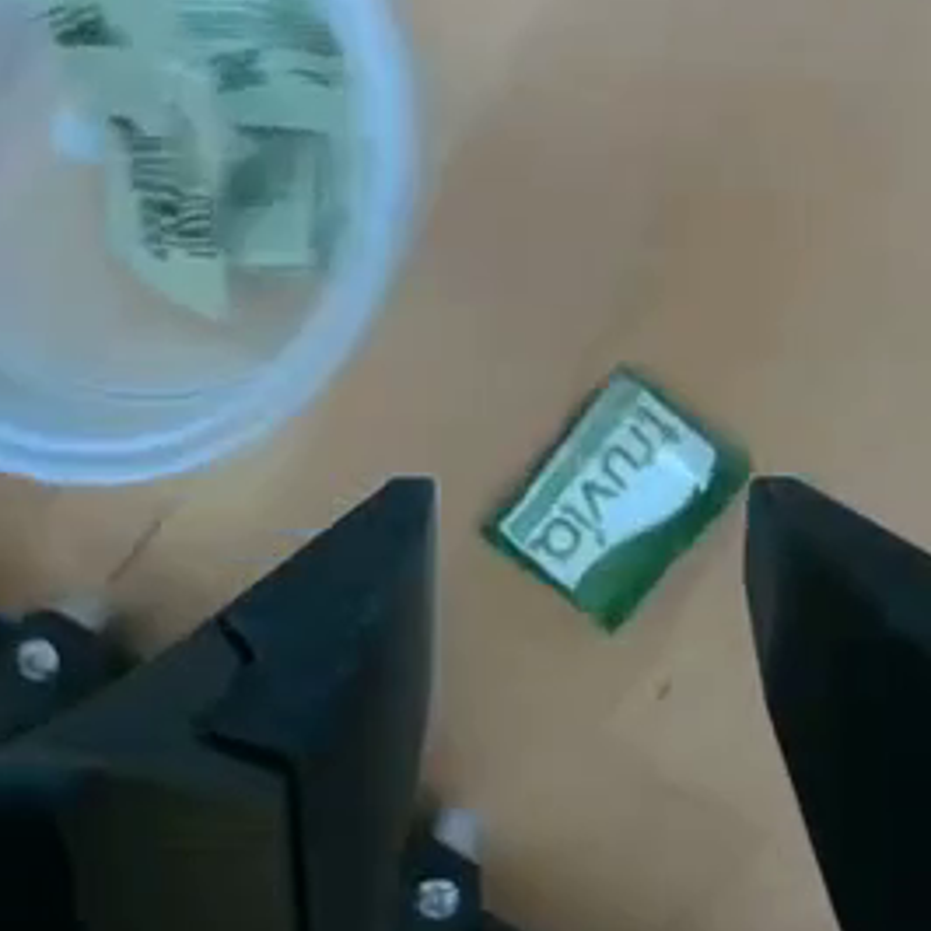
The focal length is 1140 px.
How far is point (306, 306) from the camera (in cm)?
25.5
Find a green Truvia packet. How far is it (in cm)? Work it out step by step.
Position in the image: (638, 477)
Edges: (553, 582), (687, 417)
Span in pixels = √((687 - 553)² + (582 - 417)²) = 213 px
Actual span ≈ 4.9 cm
Distance = focal length × actual span / span in pixels = 1140 × 4.9 / 213 = 26.2 cm
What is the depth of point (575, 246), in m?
0.245
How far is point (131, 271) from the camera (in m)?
0.258
